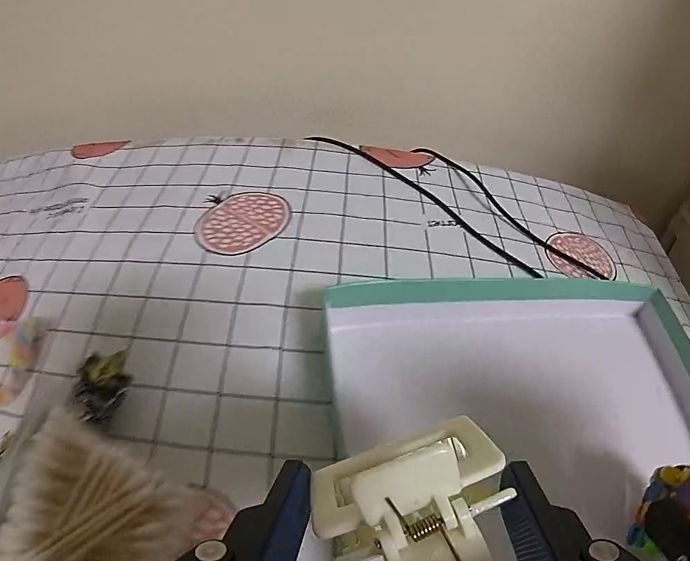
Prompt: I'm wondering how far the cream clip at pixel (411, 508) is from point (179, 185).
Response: 30.4 cm

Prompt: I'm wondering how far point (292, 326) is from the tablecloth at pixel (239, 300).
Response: 3.6 cm

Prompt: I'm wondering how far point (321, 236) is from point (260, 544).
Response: 22.6 cm

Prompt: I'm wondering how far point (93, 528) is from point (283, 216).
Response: 22.8 cm

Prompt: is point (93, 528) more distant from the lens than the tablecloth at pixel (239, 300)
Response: no

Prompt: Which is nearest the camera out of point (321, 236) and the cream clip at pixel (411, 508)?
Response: the cream clip at pixel (411, 508)

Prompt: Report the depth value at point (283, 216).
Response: 29.6 cm

